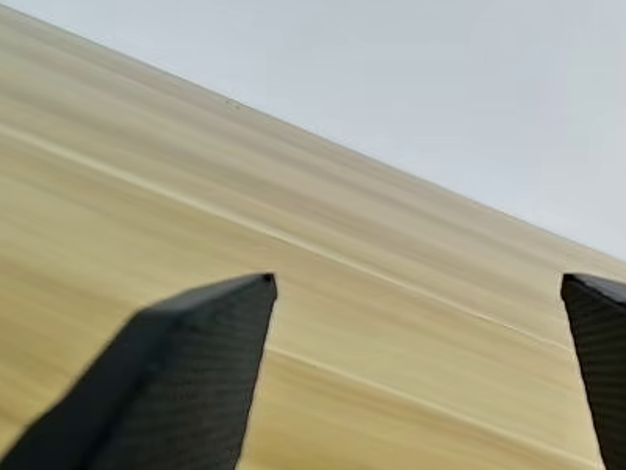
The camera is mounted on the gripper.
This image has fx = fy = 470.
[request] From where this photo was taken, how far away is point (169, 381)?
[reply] 65 mm.
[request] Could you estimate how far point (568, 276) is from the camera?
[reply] 91 mm.
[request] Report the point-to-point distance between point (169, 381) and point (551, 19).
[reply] 561 mm.
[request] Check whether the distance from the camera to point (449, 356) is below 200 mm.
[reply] No.
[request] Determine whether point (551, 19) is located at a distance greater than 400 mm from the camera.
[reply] Yes.
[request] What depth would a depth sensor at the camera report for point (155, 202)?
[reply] 312 mm.
